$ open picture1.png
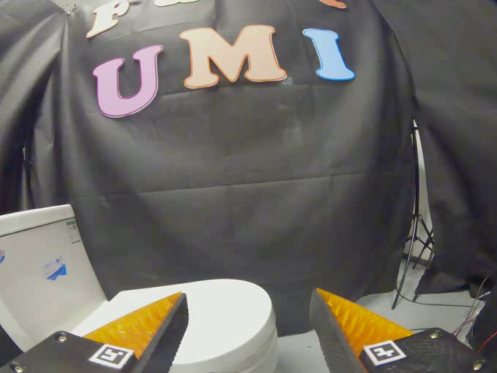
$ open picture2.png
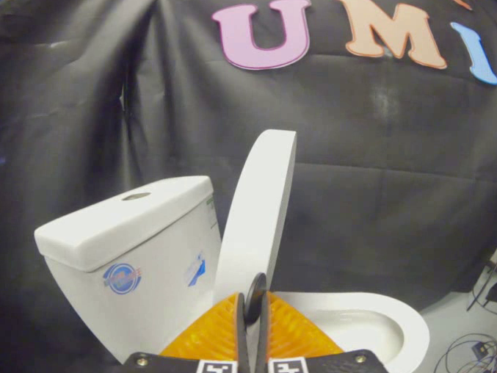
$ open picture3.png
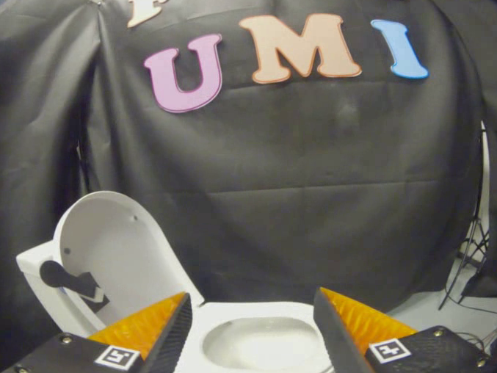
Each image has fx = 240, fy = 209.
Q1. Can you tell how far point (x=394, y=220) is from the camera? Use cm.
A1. 70.6 cm

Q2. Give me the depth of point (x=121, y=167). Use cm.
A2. 87.8 cm

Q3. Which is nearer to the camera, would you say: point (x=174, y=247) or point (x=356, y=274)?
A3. Point (x=356, y=274)

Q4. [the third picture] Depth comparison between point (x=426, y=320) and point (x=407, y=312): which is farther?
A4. Point (x=407, y=312)

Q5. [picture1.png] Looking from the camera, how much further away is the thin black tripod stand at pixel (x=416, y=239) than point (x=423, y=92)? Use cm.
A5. 12.9 cm

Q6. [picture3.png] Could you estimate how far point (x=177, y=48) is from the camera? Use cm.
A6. 78.6 cm

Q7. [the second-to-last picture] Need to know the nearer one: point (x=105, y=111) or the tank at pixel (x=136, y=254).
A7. The tank at pixel (x=136, y=254)

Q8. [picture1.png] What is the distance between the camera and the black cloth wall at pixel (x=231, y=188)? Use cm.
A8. 81.3 cm

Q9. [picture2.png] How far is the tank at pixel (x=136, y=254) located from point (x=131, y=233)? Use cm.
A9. 3.0 cm

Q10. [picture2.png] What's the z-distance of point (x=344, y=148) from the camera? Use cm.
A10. 68.4 cm

